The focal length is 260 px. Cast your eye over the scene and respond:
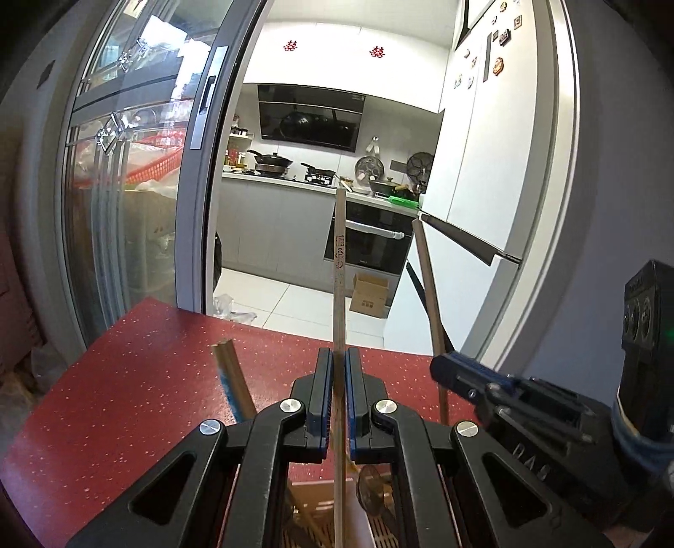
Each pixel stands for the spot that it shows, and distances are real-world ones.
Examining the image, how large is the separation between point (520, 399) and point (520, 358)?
15.76 inches

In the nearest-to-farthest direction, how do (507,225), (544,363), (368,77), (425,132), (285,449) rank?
(285,449) < (544,363) < (507,225) < (368,77) < (425,132)

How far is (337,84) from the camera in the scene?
1524 millimetres

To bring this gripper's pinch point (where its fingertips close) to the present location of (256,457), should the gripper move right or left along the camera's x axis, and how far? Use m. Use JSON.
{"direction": "left", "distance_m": 0.022}

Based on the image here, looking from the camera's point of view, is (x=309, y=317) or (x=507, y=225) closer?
(x=507, y=225)

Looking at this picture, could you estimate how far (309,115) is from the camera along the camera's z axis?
1.907m

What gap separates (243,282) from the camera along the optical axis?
188.9 cm

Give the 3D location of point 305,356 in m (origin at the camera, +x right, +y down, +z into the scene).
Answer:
(-0.065, 0.127, 0.465)

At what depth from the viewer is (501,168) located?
0.521 meters

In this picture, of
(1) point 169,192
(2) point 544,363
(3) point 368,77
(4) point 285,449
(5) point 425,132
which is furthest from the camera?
(5) point 425,132

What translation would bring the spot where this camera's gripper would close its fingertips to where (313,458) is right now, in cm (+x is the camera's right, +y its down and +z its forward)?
(-0.8, 1.7, -6.4)

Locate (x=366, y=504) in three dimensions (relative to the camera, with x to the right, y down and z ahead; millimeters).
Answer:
(17, 143, 126)

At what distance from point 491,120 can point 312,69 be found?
1.638 m

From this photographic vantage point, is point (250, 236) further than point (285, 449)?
Yes

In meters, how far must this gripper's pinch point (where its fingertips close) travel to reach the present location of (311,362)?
0.344

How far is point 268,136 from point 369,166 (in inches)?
37.73

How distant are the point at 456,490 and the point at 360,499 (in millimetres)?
111

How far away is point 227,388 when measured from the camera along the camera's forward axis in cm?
11.3

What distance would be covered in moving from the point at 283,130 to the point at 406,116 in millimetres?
1094

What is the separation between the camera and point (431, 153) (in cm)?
198.3

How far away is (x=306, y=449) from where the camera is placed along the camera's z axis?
0.066m

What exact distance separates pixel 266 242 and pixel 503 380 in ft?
6.448

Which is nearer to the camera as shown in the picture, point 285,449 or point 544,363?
point 285,449

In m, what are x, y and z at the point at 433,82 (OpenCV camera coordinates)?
(0.721, -1.579, 1.449)

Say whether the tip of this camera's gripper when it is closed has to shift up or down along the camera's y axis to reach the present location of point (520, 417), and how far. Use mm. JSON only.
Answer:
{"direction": "down", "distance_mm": 21}

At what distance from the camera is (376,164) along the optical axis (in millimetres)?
2060

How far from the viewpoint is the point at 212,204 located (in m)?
0.454
